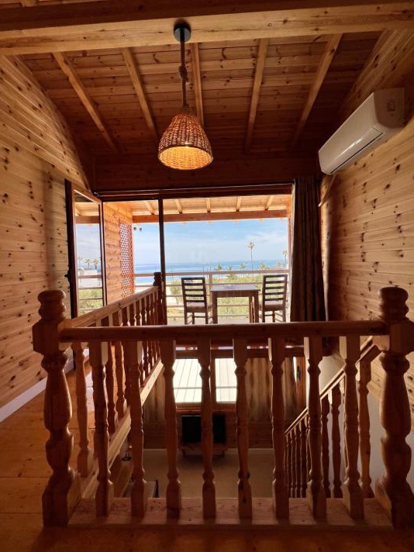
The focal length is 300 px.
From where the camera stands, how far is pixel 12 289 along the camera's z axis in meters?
2.41

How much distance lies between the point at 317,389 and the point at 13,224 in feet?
8.42

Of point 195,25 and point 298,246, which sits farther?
point 298,246

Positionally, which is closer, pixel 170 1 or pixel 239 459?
pixel 239 459

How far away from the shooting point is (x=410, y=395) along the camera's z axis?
2.16 meters

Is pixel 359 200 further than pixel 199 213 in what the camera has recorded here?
No

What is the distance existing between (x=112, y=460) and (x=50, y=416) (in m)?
0.84

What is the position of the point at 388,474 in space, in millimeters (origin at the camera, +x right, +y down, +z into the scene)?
(696, 761, 1156)

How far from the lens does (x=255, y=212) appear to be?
20.6 feet

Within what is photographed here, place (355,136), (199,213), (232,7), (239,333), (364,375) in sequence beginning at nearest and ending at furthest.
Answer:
(239,333), (364,375), (232,7), (355,136), (199,213)

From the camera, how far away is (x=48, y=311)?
3.77 ft

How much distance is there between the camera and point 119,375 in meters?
2.03

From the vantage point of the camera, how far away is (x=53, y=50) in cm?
205

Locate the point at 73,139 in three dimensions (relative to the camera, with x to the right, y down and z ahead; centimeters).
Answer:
(-165, -168, 364)

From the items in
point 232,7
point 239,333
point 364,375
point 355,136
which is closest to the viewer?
point 239,333

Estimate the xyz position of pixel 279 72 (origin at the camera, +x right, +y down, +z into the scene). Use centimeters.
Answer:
(72, -202, 292)

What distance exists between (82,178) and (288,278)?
12.0 ft

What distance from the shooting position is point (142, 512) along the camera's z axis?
118 cm

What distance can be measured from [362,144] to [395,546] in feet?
8.45

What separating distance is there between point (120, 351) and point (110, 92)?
2.76m

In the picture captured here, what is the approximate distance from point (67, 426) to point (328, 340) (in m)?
3.48

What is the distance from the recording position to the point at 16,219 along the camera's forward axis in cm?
250

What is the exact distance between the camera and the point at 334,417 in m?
1.86
